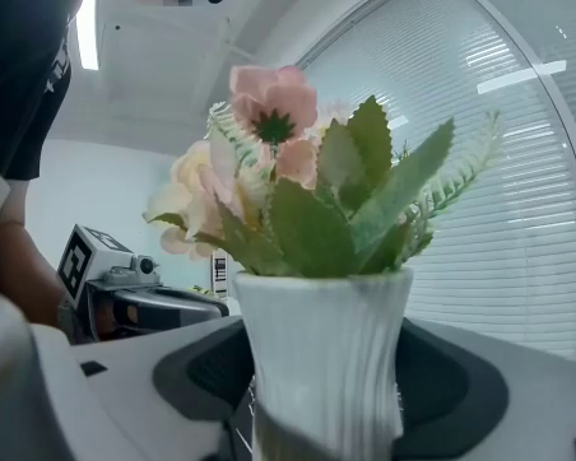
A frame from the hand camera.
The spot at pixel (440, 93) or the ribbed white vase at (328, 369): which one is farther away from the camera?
I'd go with the spot at pixel (440, 93).
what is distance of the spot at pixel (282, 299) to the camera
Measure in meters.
Somewhere near 0.059 m.
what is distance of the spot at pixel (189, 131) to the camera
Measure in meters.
Around 2.780 m.
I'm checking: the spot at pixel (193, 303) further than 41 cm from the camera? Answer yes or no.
no
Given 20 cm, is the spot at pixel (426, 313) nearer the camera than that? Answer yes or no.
no
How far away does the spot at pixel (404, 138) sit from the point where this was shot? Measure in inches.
I'd estimate 20.2 in.
